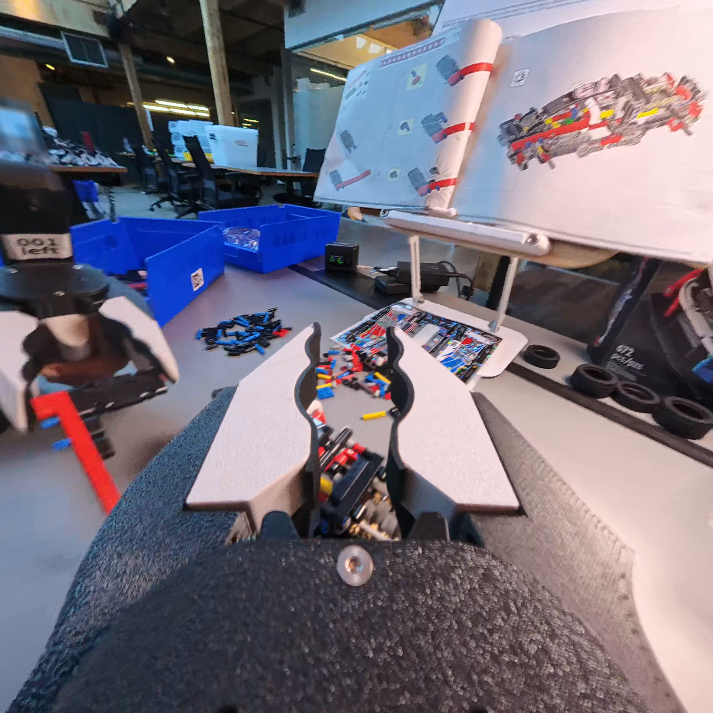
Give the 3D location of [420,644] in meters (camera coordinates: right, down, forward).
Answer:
(0.009, 0.040, 0.041)

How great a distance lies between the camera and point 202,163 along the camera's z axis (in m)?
3.035

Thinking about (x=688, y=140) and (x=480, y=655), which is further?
(x=688, y=140)

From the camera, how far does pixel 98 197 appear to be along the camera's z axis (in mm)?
4117

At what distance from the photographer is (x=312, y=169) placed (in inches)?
147.73

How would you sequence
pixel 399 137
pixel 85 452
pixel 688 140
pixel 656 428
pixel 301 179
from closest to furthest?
1. pixel 85 452
2. pixel 688 140
3. pixel 656 428
4. pixel 399 137
5. pixel 301 179

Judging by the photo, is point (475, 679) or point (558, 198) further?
point (558, 198)

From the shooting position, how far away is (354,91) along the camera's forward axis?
0.441m

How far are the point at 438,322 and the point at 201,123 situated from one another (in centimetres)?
521.7

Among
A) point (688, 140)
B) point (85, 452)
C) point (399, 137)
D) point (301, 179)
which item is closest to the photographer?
point (85, 452)

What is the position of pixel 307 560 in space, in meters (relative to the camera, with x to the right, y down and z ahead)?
(-0.008, 0.034, 0.050)

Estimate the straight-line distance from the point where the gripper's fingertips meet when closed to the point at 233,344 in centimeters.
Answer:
31.2

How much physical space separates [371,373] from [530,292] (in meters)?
2.895

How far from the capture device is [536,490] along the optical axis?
0.065m

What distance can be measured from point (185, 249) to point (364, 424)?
40.6cm

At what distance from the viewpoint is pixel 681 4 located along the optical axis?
25.6 cm

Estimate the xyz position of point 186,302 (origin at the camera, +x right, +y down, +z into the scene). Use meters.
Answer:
(-0.287, -0.091, 0.506)

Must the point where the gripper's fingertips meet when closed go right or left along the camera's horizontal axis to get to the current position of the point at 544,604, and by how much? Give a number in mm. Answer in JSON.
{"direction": "right", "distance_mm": 29}

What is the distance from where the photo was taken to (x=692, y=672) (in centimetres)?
16.2

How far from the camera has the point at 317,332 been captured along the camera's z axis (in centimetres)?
13.0

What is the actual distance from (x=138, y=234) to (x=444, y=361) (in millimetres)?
663

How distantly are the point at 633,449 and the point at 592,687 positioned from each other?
13.93 inches

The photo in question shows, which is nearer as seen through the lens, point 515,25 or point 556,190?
point 556,190

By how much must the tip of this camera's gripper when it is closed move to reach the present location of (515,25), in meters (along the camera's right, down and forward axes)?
(0.177, -0.354, 0.180)

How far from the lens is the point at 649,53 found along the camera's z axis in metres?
0.262

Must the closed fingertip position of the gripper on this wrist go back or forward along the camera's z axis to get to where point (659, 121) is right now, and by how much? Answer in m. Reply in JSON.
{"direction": "forward", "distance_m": 0.107}

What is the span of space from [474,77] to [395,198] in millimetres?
142
